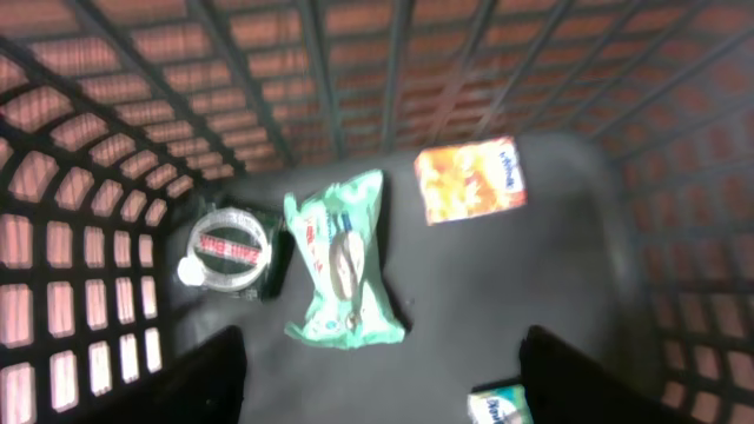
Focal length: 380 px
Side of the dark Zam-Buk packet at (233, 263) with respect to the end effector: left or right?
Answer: Pretty sure it's left.
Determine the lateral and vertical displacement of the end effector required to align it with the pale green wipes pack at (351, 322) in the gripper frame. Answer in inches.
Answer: The sideways and vertical offset from the gripper's axis to the pale green wipes pack at (351, 322) is 0.7 inches to the left and 4.3 inches down.
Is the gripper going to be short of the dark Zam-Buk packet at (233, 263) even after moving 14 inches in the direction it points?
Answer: No
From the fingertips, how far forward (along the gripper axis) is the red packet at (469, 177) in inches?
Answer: Around 7.6 inches to go.
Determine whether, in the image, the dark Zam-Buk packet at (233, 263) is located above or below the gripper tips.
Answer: In the image, the dark Zam-Buk packet at (233, 263) is above the gripper tips.
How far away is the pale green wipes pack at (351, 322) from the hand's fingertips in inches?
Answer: The pale green wipes pack at (351, 322) is 6.7 inches away.
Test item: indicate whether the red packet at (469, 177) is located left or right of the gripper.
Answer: Confirmed: right.
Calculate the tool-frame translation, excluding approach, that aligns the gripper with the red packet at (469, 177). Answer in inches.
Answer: To line the gripper up with the red packet at (469, 177) in its own frame, it should move 2.6 inches to the right and 1.1 inches down.
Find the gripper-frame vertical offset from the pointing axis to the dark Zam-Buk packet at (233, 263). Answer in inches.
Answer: In gripper coordinates, the vertical correction needed to align with the dark Zam-Buk packet at (233, 263) is 3.1 inches down.
